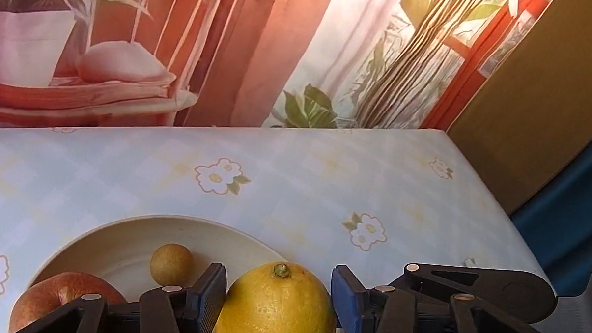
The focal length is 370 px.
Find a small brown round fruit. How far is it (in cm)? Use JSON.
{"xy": [171, 264], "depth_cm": 20.3}
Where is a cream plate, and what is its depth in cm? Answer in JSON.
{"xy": [233, 235], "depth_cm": 23.2}
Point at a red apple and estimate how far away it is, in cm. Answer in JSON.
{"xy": [53, 296], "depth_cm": 13.2}
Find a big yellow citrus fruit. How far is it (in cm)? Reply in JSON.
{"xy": [277, 323], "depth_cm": 13.2}
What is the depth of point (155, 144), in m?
0.294
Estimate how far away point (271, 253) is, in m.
0.233
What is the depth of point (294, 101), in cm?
48.0
